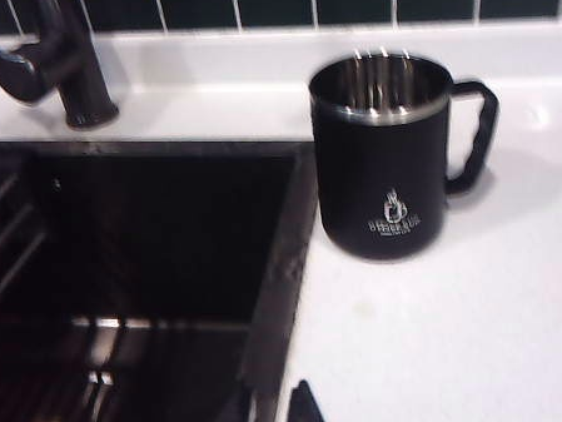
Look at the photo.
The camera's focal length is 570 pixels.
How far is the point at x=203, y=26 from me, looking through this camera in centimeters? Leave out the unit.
57.3
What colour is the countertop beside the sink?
The countertop is white.
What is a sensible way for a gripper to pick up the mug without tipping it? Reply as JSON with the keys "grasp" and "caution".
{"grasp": "close around the handle on its right side", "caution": "keep it upright and lift it clear of the sink edge"}
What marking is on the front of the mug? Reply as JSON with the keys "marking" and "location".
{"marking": "a pale logo with a flame-like shape above lettering", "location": "lower part of the mug's front"}
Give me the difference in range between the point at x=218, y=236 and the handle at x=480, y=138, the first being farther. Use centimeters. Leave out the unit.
18.0
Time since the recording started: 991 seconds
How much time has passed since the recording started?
991 seconds have passed since the recording started.
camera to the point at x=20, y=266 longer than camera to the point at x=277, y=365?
Yes.
